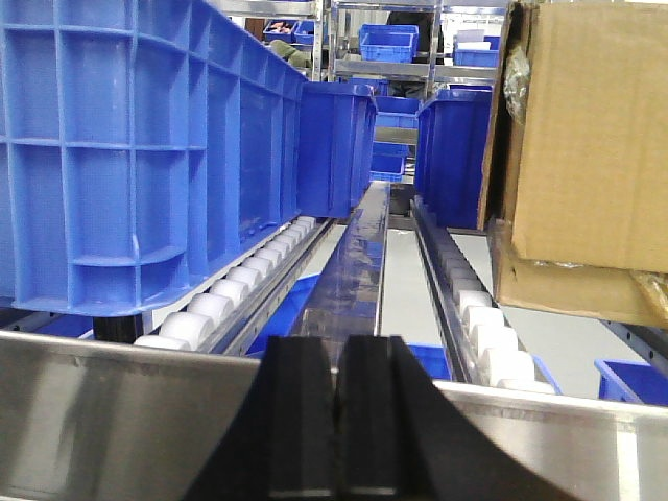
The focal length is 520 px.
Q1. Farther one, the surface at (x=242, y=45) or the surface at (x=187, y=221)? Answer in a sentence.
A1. I think the surface at (x=242, y=45).

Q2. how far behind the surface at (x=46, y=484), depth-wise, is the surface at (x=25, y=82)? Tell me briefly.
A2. Estimated 36 millimeters.

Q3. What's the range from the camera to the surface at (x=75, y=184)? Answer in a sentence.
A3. That's 241 millimeters.

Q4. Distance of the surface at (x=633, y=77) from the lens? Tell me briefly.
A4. Estimated at 298 millimeters.

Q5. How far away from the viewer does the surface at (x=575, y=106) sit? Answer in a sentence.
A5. The surface at (x=575, y=106) sits about 309 millimeters away.

